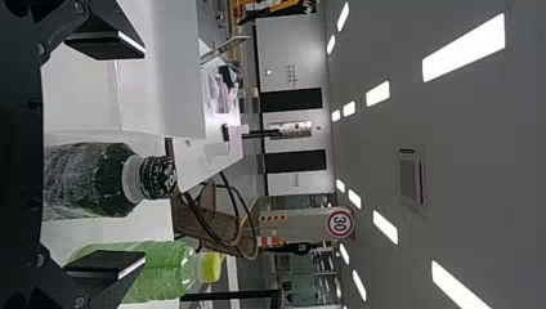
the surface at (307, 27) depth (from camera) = 7.3 m
